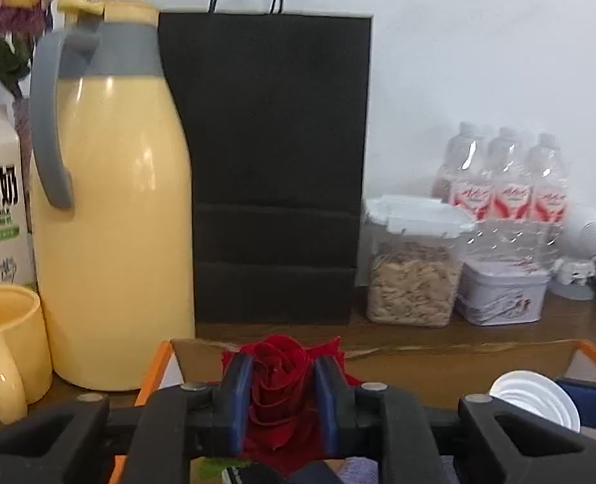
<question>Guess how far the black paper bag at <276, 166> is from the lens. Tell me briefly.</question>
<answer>48.1 cm, roughly.</answer>
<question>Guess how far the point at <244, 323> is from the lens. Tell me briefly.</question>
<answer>51.7 cm, roughly.</answer>
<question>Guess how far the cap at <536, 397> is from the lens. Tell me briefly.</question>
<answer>16.3 cm, roughly.</answer>
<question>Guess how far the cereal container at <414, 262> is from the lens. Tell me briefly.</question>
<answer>50.2 cm, roughly.</answer>
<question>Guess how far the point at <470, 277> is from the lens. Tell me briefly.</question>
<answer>53.9 cm, roughly.</answer>
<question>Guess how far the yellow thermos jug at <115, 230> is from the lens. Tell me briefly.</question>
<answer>33.5 cm, roughly.</answer>
